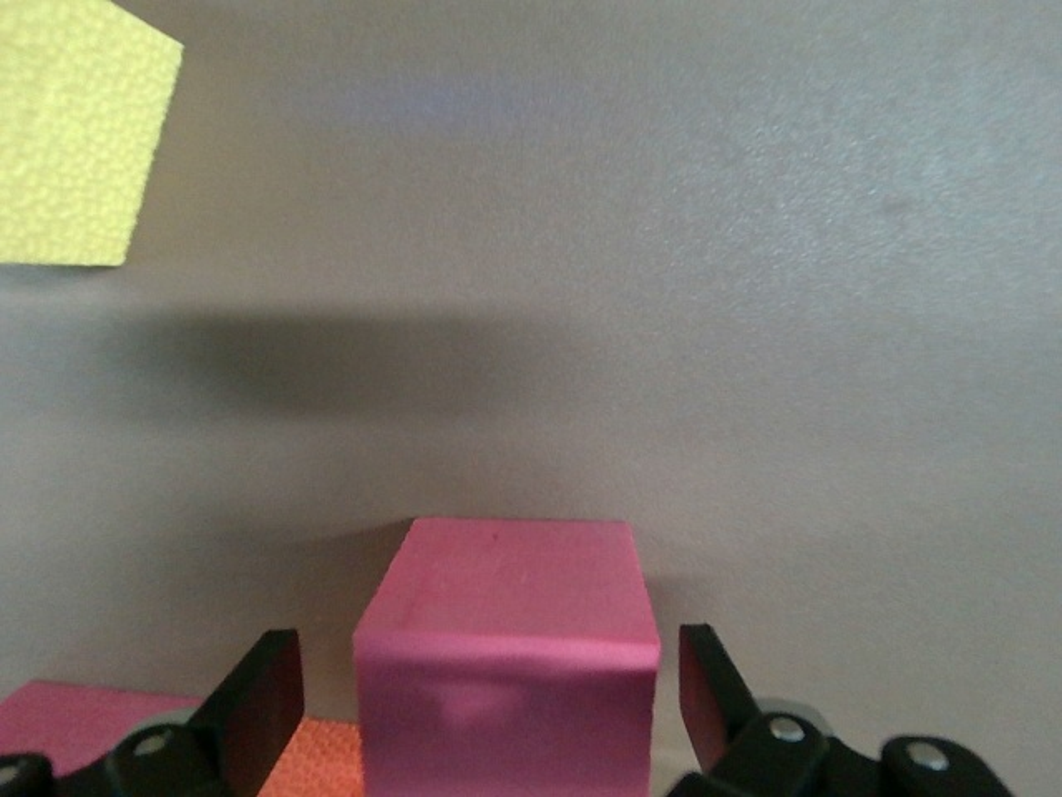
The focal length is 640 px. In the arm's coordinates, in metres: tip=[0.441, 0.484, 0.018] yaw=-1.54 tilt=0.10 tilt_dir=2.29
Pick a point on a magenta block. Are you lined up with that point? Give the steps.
Magenta block: at (501, 656)
Going straight down, the gripper lands at: (492, 635)
Gap right in the image ≈ 0.008 m
Gap up in the image ≈ 0.018 m, after correcting for the viewing angle (in raw pixels, the point is below the landing spot)
Image right, in the arm's axes = (cos(yaw), sin(yaw)) = (cos(-1.54), sin(-1.54)) = (0.031, -1.000)
Image up, in the arm's axes = (-sin(yaw), cos(yaw)) = (1.000, 0.031)
Move = gap right * image right + gap up * image up = 0.008 * (0.031, -1.000) + 0.018 * (1.000, 0.031) = (0.018, -0.007) m
Target = tip + move = (0.441, 0.484) + (0.018, -0.007) = (0.459, 0.477) m
Length of the move = sqrt(0.018^2 + (-0.007)^2) = 0.019 m
Lined up (within 0.02 m)? 0.019 < 0.02, so yes
